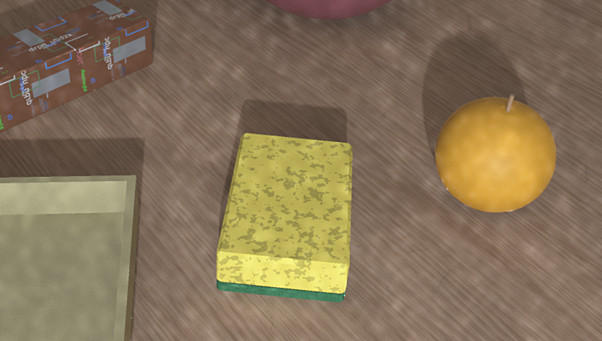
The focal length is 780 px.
Measure how far the sponge at pixel (287, 219) and the point at (305, 204) are from each other. No need to be exact. Use a full sentence.
The point at (305, 204) lies at a distance from the sponge at pixel (287, 219) of about 16 mm.
What is the distance between the camera and the point at (363, 171)? No need to be exact. Use a full sentence.
From the lens, the point at (363, 171) is about 484 mm away.
Estimate the distance between the camera and the point at (13, 109). No need to be exact. Use a full sentence.
In camera coordinates, the point at (13, 109) has a depth of 486 mm.
How far into the scene is the sponge at pixel (287, 219), counting from the camera? No need to be exact. Use a full sentence.
The distance from the camera to the sponge at pixel (287, 219) is 405 mm.
camera to the point at (305, 204) distance pls
No need to be exact. Use a full sentence.
The point at (305, 204) sits 416 mm from the camera.
Camera-to-point at (431, 141) range? No need to be exact. Use a full sentence.
Relative to the camera, the point at (431, 141) sits at a depth of 513 mm.
What's the depth of the point at (354, 207) in this frame? No need to be exact. Use a full sentence.
From the viewpoint of this photo, the point at (354, 207) is 458 mm away.
